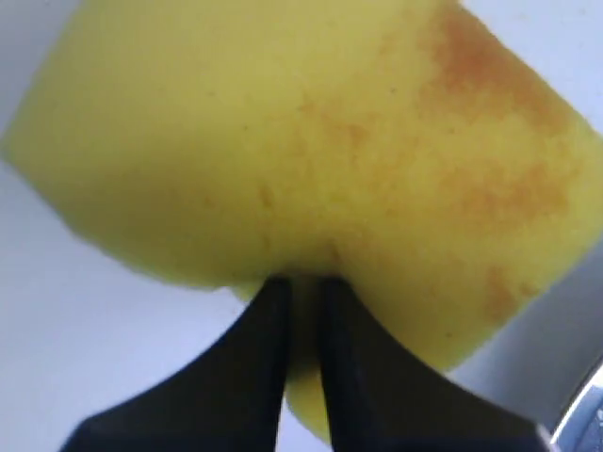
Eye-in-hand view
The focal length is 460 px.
Depth to the surface at [240, 359], please. Report lengths in cm.
=> 7.7
Depth to the surface at [415, 395], please. Report lengths in cm.
=> 6.5
Depth to the surface at [266, 423], please. Report lengths in cm.
=> 6.5
Depth to the surface at [285, 314], please. Report lengths in cm.
=> 10.2
Depth to the surface at [597, 389], please. Report lengths in cm.
=> 16.1
